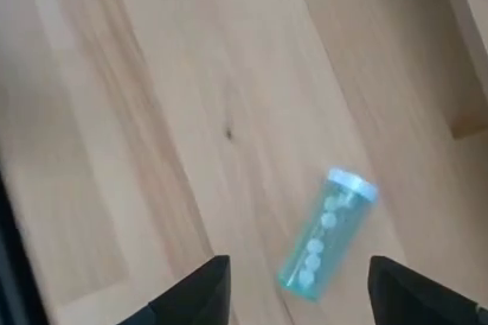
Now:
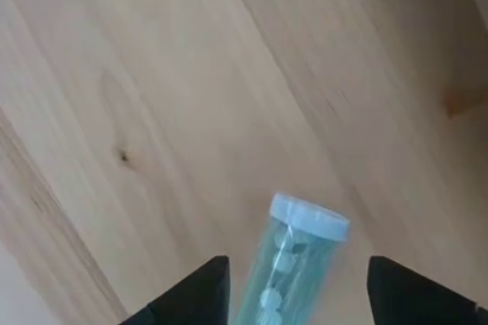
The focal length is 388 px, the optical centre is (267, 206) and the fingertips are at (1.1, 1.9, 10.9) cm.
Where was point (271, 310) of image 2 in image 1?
[314, 254]
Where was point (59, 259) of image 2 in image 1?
[173, 204]
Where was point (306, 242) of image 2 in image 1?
[346, 206]
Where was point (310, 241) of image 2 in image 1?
[350, 205]
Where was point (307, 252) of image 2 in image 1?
[346, 214]
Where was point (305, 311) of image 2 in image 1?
[338, 256]
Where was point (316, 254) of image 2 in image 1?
[353, 216]
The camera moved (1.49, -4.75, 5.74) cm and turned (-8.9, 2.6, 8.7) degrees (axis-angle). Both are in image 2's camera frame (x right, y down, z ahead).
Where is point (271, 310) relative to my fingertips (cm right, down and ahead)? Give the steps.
Match in image 1: (314, 254)
Lens distortion: small
Without the rotation = (314, 254) rotated by (8.9, -2.6, -8.7) degrees = (298, 187)
Shift in y = 187 − 310 = -123 px
Pixels from centre = 187 − 206 = -19 px
Depth = (focal length × move down − pixels from centre × move ahead) ÷ shift = (388 × (-4.75) − (-19) × 5.74) ÷ (-123) = (-1843 − (-109.06)) ÷ (-123) = -1733.94 ÷ (-123) = 14.1 cm
Right of the camera = (x − centre x) × depth ÷ focal length = (271 − 267) × 14.1 ÷ 388 = 0.1 cm
Down from the camera = (y − centre y) × depth ÷ focal length = (310 − 206) × 14.1 ÷ 388 = 3.8 cm
From the fingertips = (right, down, depth) − fingertips = (0.1, 3.8, 14.1) − (1.1, 1.9, 10.9) = (-1.0, 1.9, 3.2) cm
If I closed now, would that point be between the fingertips? no
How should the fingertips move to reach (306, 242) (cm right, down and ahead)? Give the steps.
Match in image 1: (346, 206)
Lens distortion: small
Without the rotation = (346, 206) rotated by (8.9, -2.6, -8.7) degrees = (323, 135)
Shift in y = 135 − 242 = -107 px
Pixels from centre = 135 − 206 = -71 px
Depth = (focal length × move down − pixels from centre × move ahead) ÷ shift = (388 × (-4.75) − (-71) × 5.74) ÷ (-107) = (-1843 − (-407.54)) ÷ (-107) = -1435.46 ÷ (-107) = 13.4 cm
Right of the camera = (x − centre x) × depth ÷ focal length = (306 − 267) × 13.4 ÷ 388 = 1.3 cm
Down from the camera = (y − centre y) × depth ÷ focal length = (242 − 206) × 13.4 ÷ 388 = 1.2 cm
From the fingertips = (right, down, depth) − fingertips = (1.3, 1.2, 13.4) − (1.1, 1.9, 10.9) = (0.2, -0.7, 2.5) cm
If I closed now, would that point be between the fingertips? no
